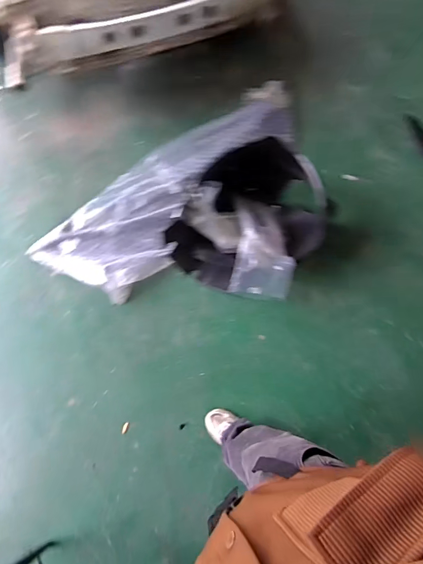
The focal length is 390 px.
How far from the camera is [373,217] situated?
1.656 metres

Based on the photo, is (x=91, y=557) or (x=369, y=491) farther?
(x=91, y=557)

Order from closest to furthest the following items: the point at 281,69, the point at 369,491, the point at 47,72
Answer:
the point at 369,491 → the point at 47,72 → the point at 281,69

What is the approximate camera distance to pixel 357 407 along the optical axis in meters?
1.439

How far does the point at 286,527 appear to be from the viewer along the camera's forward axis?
32.3 cm

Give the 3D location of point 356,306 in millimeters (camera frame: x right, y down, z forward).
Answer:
(624, 108, 1640)

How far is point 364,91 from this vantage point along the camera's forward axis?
76.65 inches

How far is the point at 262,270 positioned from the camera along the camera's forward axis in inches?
56.03

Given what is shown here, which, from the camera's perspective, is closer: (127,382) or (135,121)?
(127,382)

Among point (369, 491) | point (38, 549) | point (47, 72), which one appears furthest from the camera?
point (47, 72)

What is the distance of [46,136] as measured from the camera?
195.2 centimetres

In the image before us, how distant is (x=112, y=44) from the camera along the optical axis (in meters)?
1.620

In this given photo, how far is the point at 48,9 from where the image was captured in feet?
5.030

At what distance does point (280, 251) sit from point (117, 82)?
1200 millimetres

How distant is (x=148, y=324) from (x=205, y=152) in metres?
0.836

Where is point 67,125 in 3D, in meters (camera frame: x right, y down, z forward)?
(-0.702, -0.756, 1.976)

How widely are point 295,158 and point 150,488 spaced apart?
1.310m

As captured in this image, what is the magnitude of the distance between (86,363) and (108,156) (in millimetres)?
983

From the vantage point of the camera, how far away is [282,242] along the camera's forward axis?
1603 mm

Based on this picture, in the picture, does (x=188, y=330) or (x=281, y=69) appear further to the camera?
(x=281, y=69)

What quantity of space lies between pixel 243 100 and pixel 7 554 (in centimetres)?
204.7

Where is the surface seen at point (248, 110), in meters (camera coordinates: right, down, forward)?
(0.173, -0.787, 1.849)

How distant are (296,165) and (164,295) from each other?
720 millimetres
